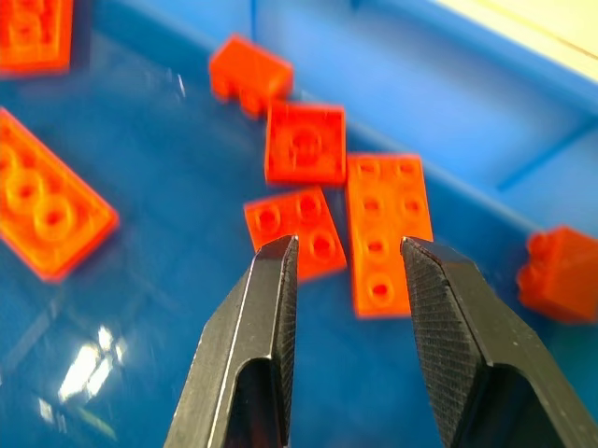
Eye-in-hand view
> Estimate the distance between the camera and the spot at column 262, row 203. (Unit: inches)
5.5
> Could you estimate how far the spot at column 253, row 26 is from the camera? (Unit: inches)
6.0
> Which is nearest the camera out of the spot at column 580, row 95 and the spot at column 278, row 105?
spot at column 580, row 95
